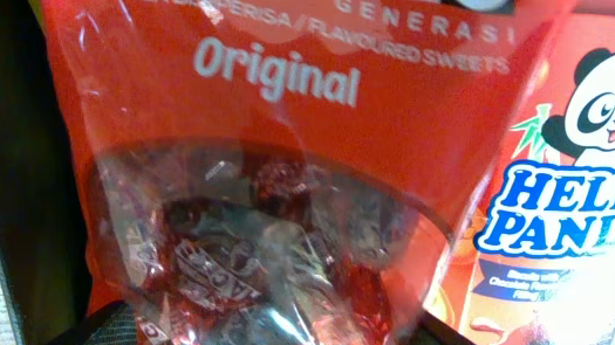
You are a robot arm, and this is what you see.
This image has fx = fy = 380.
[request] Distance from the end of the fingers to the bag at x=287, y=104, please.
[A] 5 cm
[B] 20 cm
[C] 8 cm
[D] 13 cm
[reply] [A]
